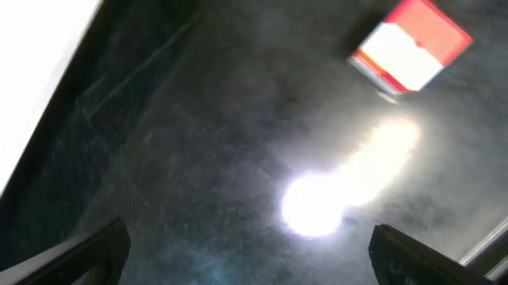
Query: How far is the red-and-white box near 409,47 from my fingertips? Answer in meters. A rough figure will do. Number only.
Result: 0.18
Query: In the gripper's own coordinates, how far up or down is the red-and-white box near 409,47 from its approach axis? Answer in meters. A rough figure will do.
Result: up: 0.05
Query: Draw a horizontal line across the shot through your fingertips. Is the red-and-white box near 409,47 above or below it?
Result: above
